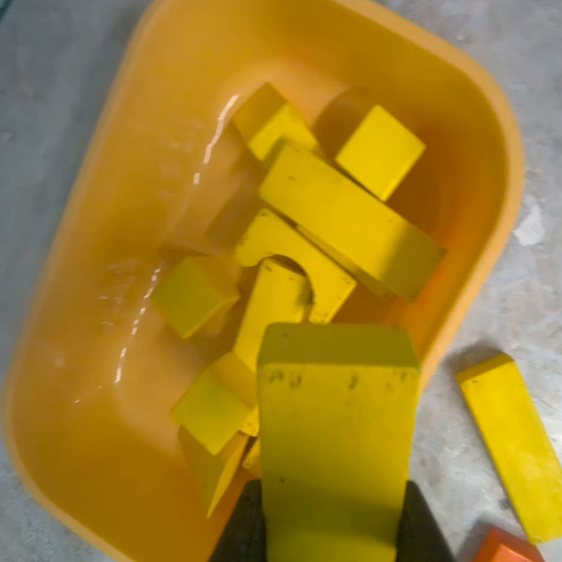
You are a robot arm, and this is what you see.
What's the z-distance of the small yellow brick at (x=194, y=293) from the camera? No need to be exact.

19 centimeters

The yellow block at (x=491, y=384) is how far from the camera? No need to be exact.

19 centimeters

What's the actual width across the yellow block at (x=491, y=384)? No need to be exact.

3 centimeters

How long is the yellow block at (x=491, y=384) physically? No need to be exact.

9 centimeters

